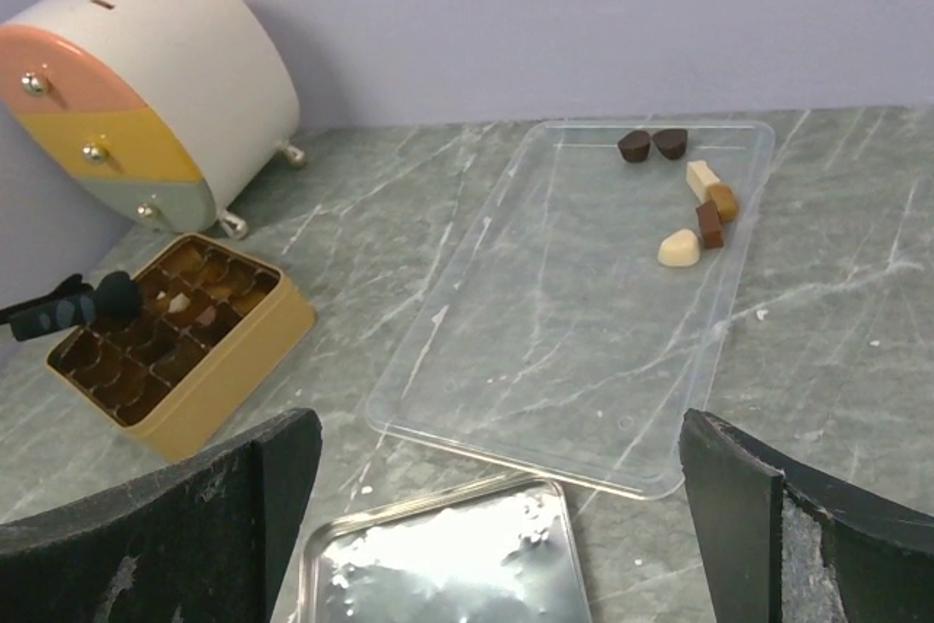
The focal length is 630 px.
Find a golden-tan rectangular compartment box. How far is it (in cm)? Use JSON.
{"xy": [166, 369], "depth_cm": 53.4}
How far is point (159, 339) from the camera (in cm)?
56.2
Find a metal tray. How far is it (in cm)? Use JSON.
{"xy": [445, 613], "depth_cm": 38.9}
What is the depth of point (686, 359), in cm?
45.5
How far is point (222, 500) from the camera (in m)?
0.102
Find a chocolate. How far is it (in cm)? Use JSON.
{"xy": [636, 141], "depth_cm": 59.8}
